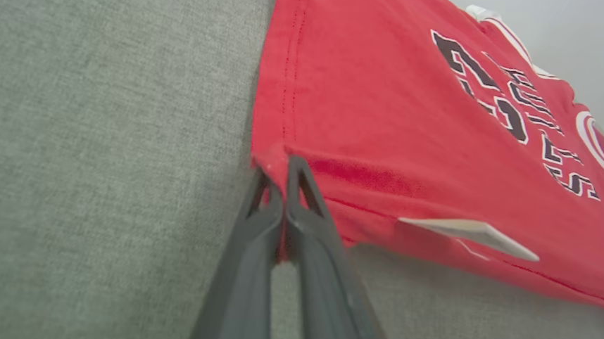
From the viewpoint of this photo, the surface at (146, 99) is 0.12 m away.
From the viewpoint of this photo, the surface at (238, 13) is 0.16 m away.
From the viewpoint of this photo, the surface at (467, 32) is 0.34 m away.
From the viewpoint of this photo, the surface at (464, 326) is 0.17 m away.
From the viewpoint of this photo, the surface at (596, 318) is 0.25 m away.
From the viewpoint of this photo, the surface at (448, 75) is 0.23 m away.
